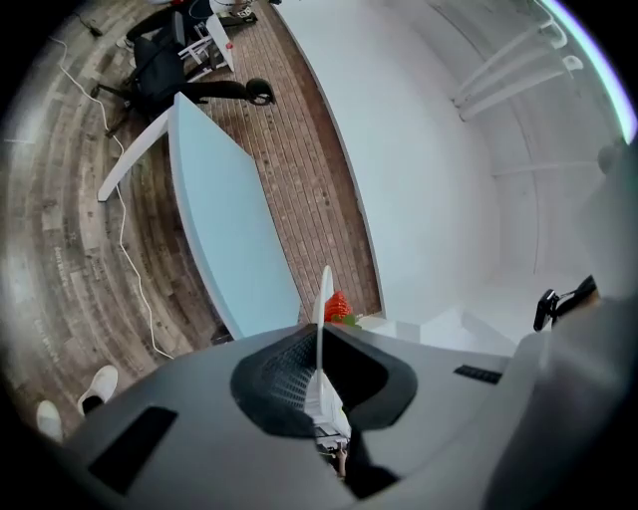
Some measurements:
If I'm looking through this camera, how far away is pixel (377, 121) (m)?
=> 0.849 meters.
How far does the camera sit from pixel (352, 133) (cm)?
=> 87.3 centimeters.
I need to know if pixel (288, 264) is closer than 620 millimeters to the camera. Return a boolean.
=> False
